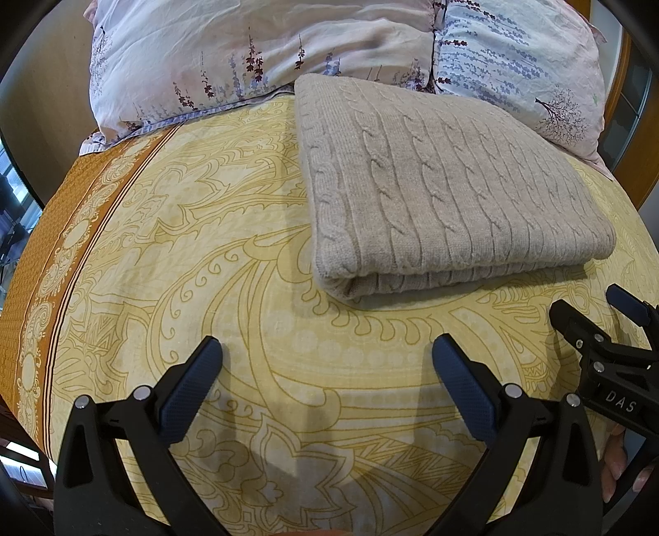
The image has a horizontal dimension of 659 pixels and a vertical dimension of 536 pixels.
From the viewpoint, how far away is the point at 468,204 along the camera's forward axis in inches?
4.22

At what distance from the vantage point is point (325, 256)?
93 mm

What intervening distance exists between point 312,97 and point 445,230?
0.123 meters

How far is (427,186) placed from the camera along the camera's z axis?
111 millimetres

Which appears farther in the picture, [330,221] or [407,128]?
[407,128]

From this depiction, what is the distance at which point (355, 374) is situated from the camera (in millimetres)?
105

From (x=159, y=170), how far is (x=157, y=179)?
0.019 meters

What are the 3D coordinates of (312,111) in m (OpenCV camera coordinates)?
(-0.009, -0.095, 0.132)

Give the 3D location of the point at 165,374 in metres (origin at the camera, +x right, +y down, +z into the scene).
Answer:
(-0.060, 0.039, 0.073)

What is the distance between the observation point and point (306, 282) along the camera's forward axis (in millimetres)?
131

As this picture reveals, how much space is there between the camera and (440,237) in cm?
10.0

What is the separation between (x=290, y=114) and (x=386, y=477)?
0.307 metres

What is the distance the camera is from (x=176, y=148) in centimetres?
22.3

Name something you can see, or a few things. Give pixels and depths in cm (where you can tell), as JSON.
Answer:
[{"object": "beige cable-knit sweater", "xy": [445, 193]}, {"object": "yellow patterned bedspread", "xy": [230, 264], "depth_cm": 13.7}]

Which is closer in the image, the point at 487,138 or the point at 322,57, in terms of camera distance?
the point at 487,138

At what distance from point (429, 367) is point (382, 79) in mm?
317

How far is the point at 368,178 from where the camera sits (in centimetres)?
10.7

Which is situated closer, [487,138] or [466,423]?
[466,423]
